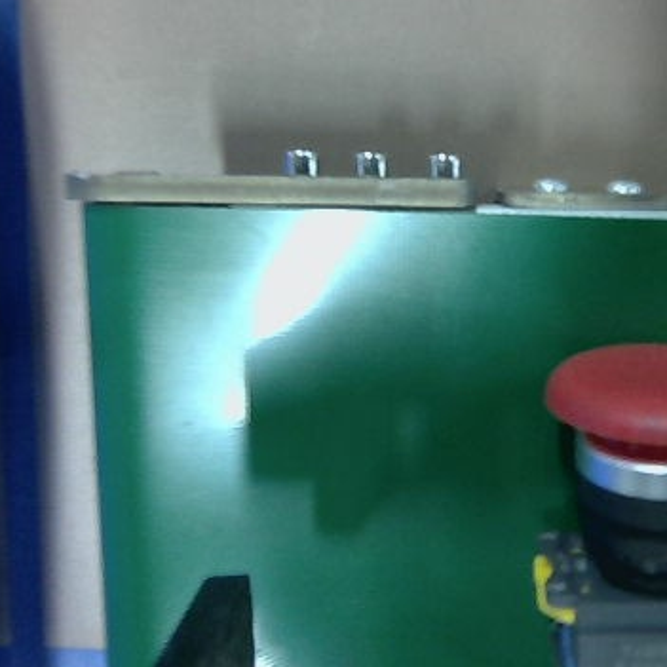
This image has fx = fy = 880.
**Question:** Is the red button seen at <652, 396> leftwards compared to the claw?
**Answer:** No.

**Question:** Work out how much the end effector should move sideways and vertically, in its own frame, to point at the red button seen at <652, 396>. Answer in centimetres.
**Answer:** Right 2.4 centimetres; up 3.4 centimetres.

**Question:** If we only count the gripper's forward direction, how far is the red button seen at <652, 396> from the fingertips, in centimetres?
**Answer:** 1.0 centimetres.

